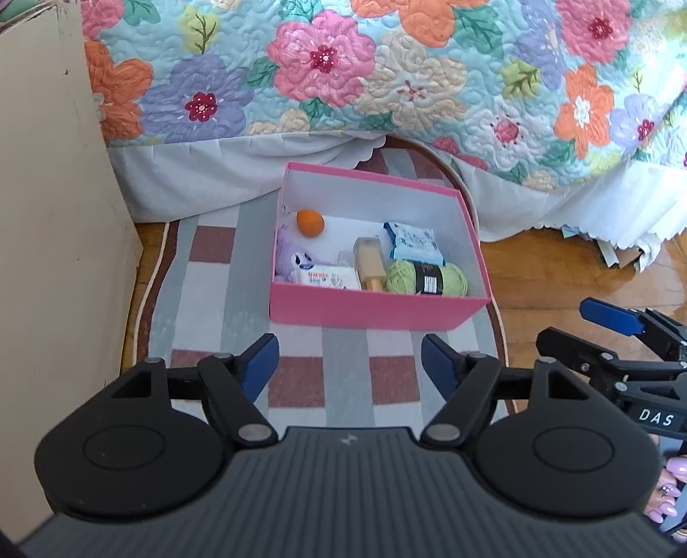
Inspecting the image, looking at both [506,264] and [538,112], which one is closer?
[538,112]

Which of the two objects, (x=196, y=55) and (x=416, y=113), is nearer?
(x=196, y=55)

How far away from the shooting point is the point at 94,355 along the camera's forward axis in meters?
0.269

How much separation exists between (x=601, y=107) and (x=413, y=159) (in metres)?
0.389

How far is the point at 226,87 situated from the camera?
381 millimetres

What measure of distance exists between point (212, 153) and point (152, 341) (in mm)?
286

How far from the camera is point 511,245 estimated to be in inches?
25.71

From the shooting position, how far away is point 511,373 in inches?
3.48

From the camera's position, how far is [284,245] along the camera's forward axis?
0.429 metres

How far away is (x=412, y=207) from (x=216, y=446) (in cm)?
52.7

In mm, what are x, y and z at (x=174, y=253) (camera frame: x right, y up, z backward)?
(-268, 20, -448)

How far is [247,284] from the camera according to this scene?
45.1 cm

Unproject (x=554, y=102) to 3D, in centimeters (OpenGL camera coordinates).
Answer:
(30.5, 24.0, -35.4)

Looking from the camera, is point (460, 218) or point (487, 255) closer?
point (460, 218)

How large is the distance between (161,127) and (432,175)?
1.509 feet

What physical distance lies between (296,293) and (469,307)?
0.233 meters

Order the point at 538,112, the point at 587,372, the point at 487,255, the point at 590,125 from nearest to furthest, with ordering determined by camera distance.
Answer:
the point at 587,372
the point at 538,112
the point at 590,125
the point at 487,255

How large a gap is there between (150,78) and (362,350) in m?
0.465

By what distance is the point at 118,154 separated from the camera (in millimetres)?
351

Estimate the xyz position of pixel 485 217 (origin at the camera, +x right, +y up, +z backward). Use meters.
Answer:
(0.267, 0.093, -0.575)

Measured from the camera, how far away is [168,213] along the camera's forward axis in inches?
17.90

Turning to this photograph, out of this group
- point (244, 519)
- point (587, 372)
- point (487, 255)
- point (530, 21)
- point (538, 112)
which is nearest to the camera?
point (244, 519)

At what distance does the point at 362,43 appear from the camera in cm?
35.4
